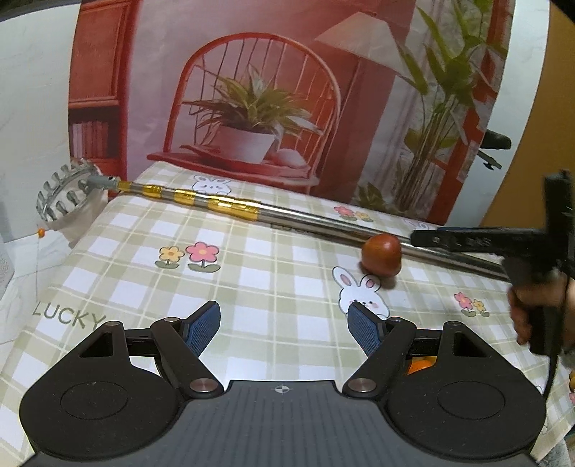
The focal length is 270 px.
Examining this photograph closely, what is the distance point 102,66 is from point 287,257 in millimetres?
667

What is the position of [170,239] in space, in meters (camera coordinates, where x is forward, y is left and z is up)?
(0.317, 0.143, 0.001)

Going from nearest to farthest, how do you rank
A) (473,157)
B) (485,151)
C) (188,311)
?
(188,311)
(473,157)
(485,151)

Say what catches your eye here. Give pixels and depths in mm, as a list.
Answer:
- apple (381,254): 328 mm
- pole (288,216): 394 mm

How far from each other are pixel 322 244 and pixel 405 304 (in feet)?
0.49

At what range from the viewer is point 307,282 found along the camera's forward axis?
0.32 metres

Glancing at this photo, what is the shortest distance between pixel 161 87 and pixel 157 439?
2.260 ft

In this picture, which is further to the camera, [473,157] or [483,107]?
[473,157]

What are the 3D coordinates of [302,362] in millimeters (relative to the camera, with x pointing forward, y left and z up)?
(226, -18, -113)

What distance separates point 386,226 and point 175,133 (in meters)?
0.55

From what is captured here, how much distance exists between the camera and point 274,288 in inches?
11.62

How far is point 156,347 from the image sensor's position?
0.08m

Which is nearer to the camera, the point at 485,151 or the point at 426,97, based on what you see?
the point at 426,97

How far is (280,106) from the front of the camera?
584mm

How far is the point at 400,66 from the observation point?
0.52m

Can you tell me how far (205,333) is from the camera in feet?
0.36

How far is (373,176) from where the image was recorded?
71.4 centimetres

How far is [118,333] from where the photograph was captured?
72 millimetres
